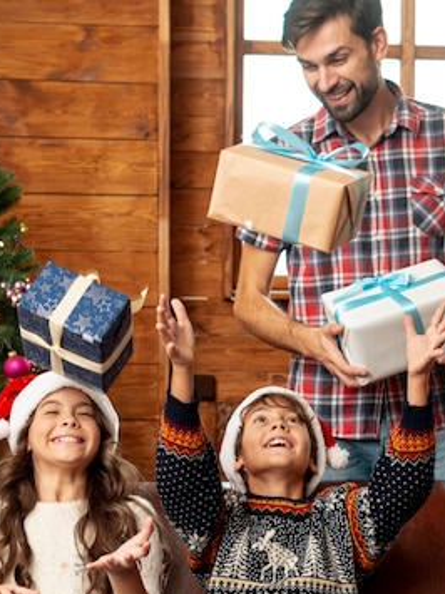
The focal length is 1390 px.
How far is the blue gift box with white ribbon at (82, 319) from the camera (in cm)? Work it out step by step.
Edges: (16, 306), (133, 347)
Actual span ≈ 19.4 cm
Span in pixels = √((133 - 16)² + (347 - 306)²) = 124 px
Depth = focal length · actual span / span in pixels = 1390 · 19.4 / 124 = 217.5 cm
